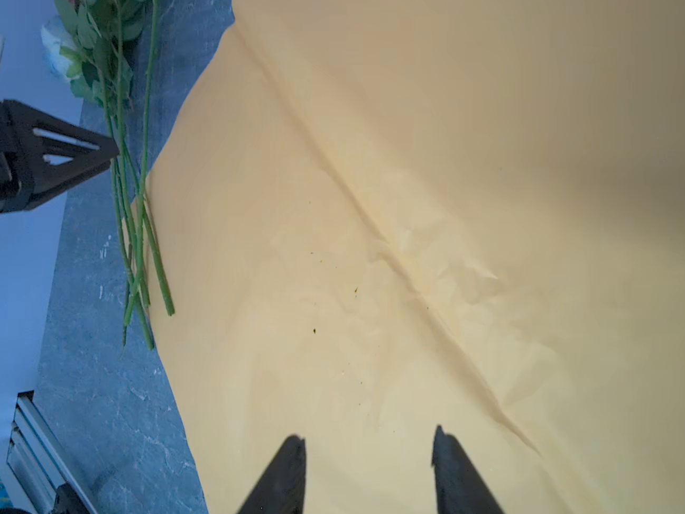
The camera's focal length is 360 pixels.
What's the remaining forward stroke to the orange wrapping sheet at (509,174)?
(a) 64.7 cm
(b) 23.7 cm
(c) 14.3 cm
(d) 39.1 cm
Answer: (c) 14.3 cm
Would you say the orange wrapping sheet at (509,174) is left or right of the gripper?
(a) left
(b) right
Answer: (b) right
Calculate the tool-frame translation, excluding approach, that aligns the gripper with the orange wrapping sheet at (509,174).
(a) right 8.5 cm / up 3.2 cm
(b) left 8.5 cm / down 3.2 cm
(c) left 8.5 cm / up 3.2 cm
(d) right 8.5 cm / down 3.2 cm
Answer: (a) right 8.5 cm / up 3.2 cm
